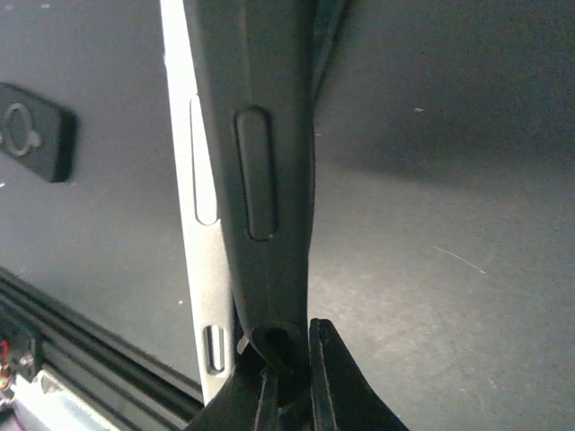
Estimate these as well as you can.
Seen from the camera, the black case near <269, 162> lies at a depth of 5.4 cm.
Relative to the camera, the spot at pixel <199, 243> sits at a depth of 8.0 cm.
The range from the camera to the spot at pixel <75, 347> is 38.0 cm.
